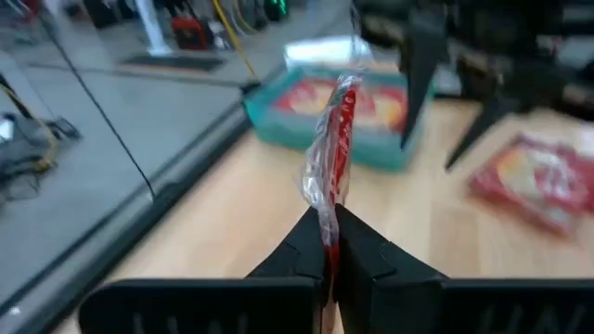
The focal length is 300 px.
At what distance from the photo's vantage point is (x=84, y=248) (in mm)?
1458

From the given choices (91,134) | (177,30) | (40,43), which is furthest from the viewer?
(40,43)

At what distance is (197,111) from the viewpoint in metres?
2.48

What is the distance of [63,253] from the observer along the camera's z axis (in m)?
1.44

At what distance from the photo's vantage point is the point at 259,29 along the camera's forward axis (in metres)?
4.31

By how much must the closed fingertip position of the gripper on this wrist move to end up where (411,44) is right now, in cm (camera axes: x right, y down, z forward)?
(6.6, -10.4, 9.3)

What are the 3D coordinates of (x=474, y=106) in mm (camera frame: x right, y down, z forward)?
(308, -112, 526)

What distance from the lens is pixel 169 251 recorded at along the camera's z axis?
326mm

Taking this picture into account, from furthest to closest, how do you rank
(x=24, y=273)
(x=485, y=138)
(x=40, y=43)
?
(x=40, y=43) → (x=24, y=273) → (x=485, y=138)

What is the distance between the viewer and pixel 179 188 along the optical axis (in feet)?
1.27

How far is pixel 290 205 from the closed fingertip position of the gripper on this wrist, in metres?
0.26

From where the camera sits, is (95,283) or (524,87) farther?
(95,283)

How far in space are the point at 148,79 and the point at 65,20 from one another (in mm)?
3235

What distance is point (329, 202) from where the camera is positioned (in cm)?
9.5

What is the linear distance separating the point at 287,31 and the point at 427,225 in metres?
4.34

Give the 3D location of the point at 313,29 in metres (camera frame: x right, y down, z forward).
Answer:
(0.187, -1.925, 4.096)

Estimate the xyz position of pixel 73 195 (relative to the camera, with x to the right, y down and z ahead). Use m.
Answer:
(-1.345, 0.151, 1.774)

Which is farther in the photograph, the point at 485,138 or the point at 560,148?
the point at 485,138

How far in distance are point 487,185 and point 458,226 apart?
0.07m

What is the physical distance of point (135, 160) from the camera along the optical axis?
1982mm

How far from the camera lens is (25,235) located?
60.88 inches

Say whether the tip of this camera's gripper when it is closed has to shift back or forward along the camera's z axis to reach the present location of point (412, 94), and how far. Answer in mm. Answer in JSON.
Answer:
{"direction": "forward", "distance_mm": 91}

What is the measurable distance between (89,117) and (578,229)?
3.17m

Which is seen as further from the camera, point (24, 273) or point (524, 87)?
point (24, 273)

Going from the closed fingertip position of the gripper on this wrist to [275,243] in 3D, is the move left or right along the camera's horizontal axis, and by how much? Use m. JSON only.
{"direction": "left", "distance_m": 0.036}

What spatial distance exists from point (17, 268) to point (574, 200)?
6.466 ft

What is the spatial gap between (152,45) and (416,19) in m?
4.58
